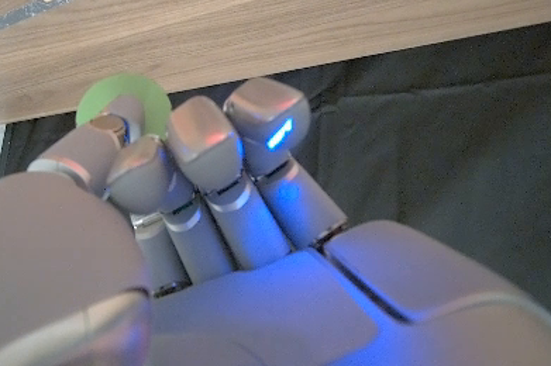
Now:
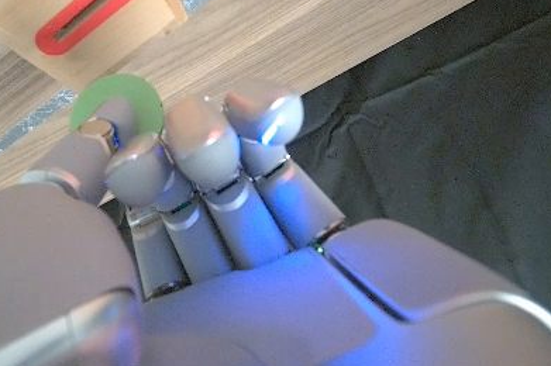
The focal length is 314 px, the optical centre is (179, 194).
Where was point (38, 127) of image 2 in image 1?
[39, 15]
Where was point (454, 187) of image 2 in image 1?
[380, 200]
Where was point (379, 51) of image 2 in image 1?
[376, 53]
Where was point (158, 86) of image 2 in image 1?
[147, 14]
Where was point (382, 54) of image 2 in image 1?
[380, 56]
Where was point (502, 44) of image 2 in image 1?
[487, 87]
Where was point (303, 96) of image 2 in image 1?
[295, 71]
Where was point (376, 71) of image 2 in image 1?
[367, 71]
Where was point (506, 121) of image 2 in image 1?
[452, 160]
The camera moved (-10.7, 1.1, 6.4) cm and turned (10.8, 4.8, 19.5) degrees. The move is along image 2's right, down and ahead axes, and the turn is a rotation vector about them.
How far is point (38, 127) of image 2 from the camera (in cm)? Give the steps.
Match in image 1: (39, 15)
Lens distortion: small, but non-square pixels can throw off triangulation
Estimated depth ~ 35.6 cm
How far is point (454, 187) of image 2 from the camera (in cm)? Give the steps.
Match in image 1: (380, 200)
Lens distortion: small
With the camera's turn undone = (380, 200) rotated by (-10.8, -4.8, -19.5) degrees = (346, 196)
Shift in x = 346 - 454 = -108 px
Pixels from centre = 346 - 179 = 167 px
Depth = (focal length * move right - pixels from centre * move ahead) / shift = (314 * (-10.7) - 167 * 6.4) / (-108) = (-3359.8 - 1068.8) / (-108) = -4428.6 / (-108) = 41.0 cm
